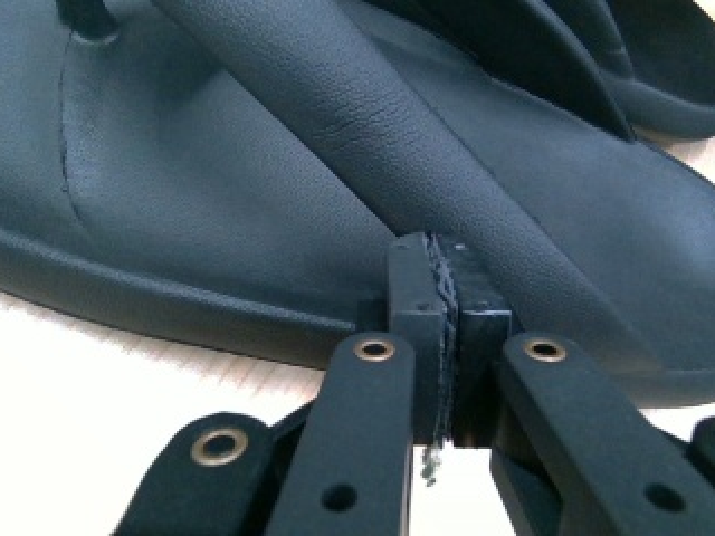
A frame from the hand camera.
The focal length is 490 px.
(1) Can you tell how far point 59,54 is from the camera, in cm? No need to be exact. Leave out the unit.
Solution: 12
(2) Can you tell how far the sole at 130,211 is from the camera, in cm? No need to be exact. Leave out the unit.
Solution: 11
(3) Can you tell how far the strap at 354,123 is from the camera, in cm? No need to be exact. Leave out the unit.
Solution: 9
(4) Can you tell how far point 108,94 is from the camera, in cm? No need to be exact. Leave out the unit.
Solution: 12
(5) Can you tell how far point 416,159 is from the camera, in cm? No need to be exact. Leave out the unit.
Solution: 9
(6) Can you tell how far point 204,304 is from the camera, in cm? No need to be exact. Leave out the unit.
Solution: 12
